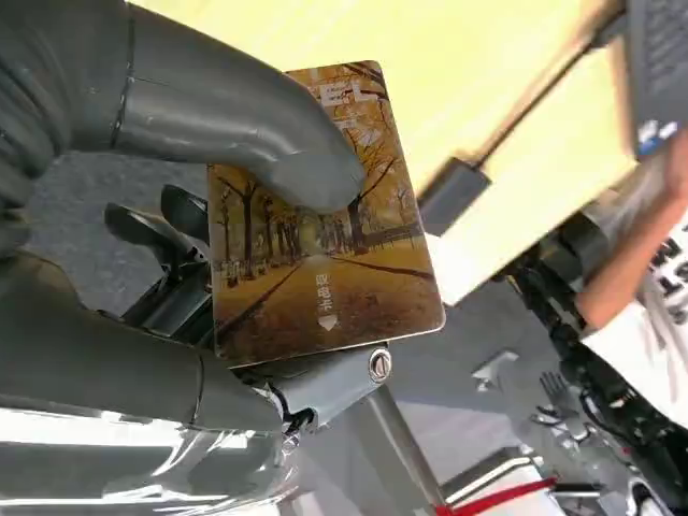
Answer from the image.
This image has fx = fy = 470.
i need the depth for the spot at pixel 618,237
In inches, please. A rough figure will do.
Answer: 33 in from the camera.
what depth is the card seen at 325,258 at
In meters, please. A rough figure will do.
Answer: I'd estimate 0.12 m.
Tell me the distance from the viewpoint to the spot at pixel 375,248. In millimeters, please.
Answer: The spot at pixel 375,248 sits about 122 mm away.
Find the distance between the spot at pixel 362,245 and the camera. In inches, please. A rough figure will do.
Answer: 5 in from the camera.
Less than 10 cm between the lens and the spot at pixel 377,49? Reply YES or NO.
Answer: NO.
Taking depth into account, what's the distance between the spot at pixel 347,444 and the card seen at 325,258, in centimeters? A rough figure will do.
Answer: ~136 cm
